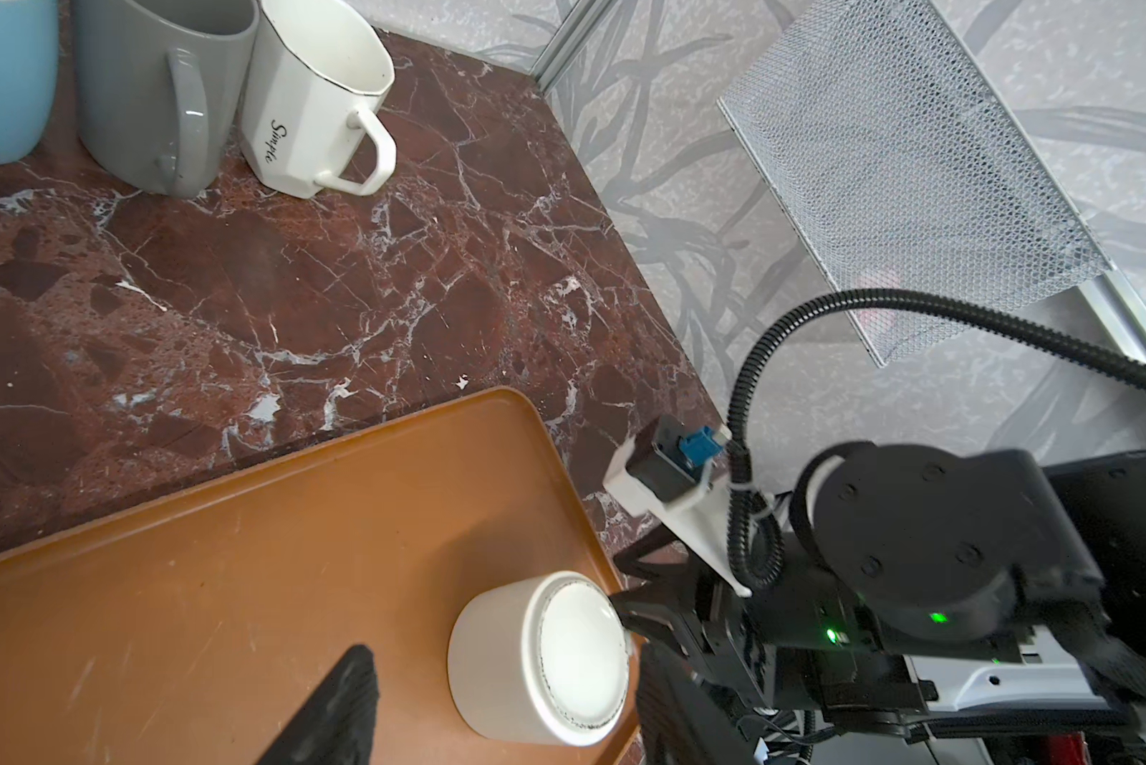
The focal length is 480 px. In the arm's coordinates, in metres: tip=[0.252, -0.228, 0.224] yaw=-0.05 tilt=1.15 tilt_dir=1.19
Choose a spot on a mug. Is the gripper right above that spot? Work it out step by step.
Mug: pixel (537, 659)
Spot straight below the gripper: (251, 712)
Offset right in the image ≈ 0.117 m
Offset up in the image ≈ 0.021 m
Image right, in the arm's axes = (cos(yaw), sin(yaw)) = (cos(-0.05), sin(-0.05)) = (0.999, -0.050)
Image up, in the arm's axes = (-sin(yaw), cos(yaw)) = (0.050, 0.999)
Move = offset right × image right + offset up × image up = 0.117 × (0.999, -0.050) + 0.021 × (0.050, 0.999) = (0.118, 0.015) m
Target = tip + move = (0.252, -0.228) + (0.118, 0.015) = (0.370, -0.213) m
Length of the move = √(0.118² + 0.015²) = 0.119 m
Lined up (within 0.02 m)? 0.119 ≥ 0.02, so no
